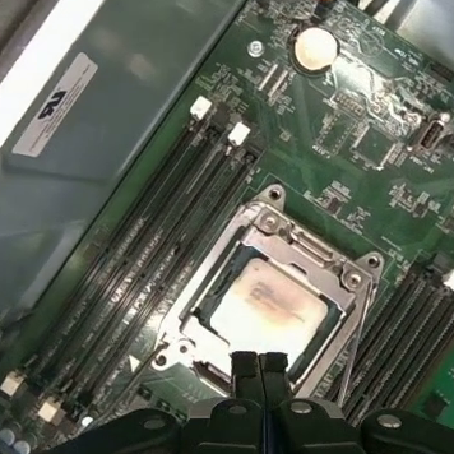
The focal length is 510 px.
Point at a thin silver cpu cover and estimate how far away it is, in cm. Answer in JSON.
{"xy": [314, 251], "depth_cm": 23.1}
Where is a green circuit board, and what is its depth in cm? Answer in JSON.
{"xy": [384, 143], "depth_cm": 23.9}
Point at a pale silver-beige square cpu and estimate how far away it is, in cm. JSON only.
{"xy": [263, 309], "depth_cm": 22.8}
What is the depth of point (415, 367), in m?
0.232
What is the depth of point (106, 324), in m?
0.235
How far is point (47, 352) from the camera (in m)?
0.234
